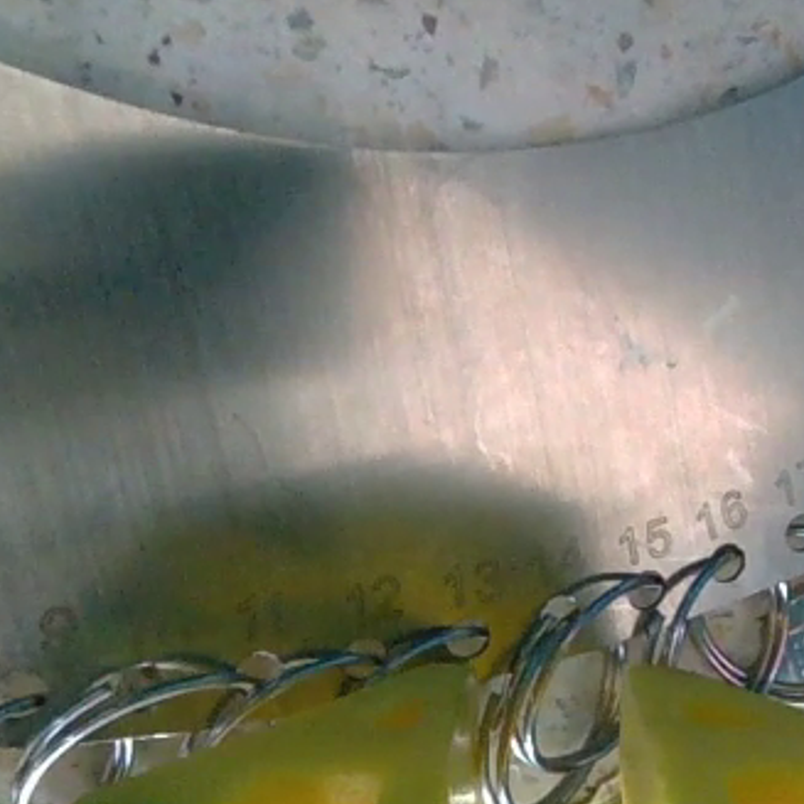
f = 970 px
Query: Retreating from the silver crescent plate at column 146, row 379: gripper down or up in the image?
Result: Down
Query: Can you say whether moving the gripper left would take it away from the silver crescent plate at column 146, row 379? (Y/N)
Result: N
